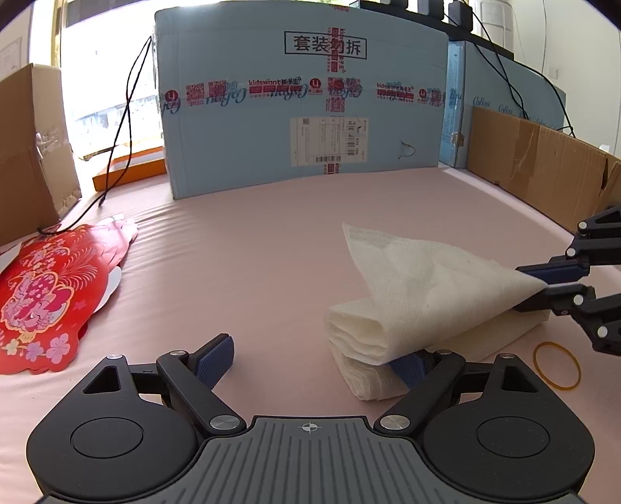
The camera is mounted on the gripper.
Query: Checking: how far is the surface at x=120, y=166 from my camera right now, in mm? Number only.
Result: 558
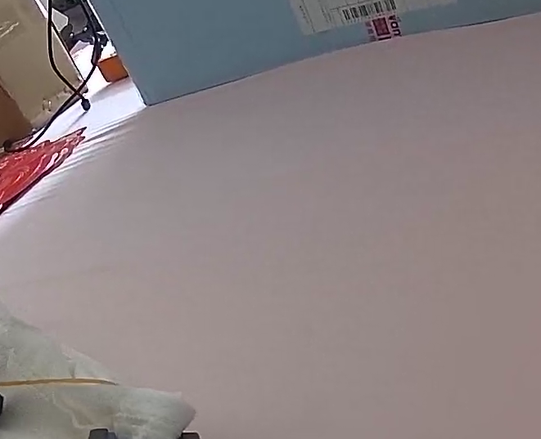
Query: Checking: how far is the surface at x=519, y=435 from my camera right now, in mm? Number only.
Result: 138
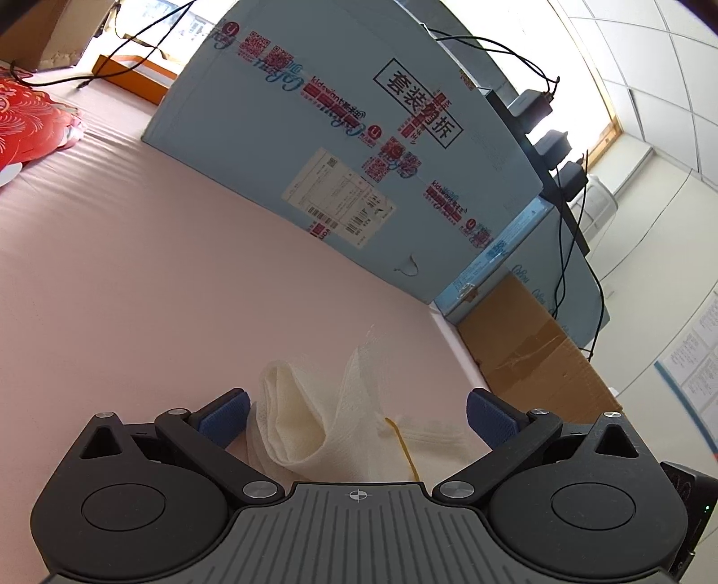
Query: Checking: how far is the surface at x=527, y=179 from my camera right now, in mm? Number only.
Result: 419
